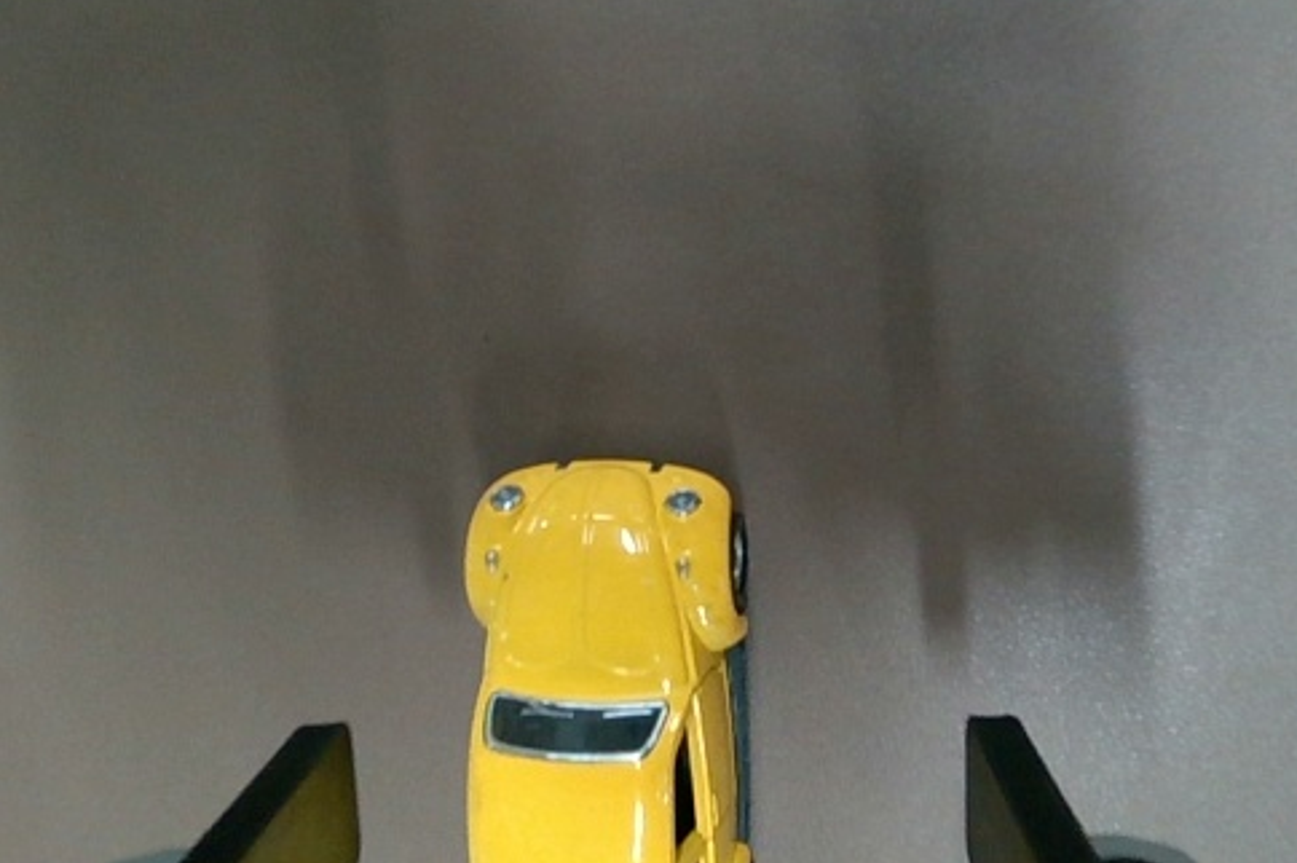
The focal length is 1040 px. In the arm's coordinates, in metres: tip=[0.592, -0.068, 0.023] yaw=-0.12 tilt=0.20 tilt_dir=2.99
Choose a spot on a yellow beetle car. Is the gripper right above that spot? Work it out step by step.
Yellow beetle car: pixel (601, 743)
Where the gripper would land: (664, 732)
Error right in the image ≈ -0.006 m
Error up in the image ≈ 0.005 m
Image right, in the arm's axes = (cos(yaw), sin(yaw)) = (cos(-0.12), sin(-0.12)) = (0.993, -0.120)
Image up, in the arm's axes = (-sin(yaw), cos(yaw)) = (0.120, 0.993)
Move = error right * image right + error up * image up = -0.006 * (0.993, -0.120) + 0.005 * (0.120, 0.993) = (-0.005, 0.006) m
New position = tip + move = (0.592, -0.068) + (-0.005, 0.006) = (0.587, -0.062) m
Length of the move = sqrt((-0.005)^2 + 0.006^2) = 0.008 m
Lined up (within 0.02 m)? 0.008 < 0.02, so yes
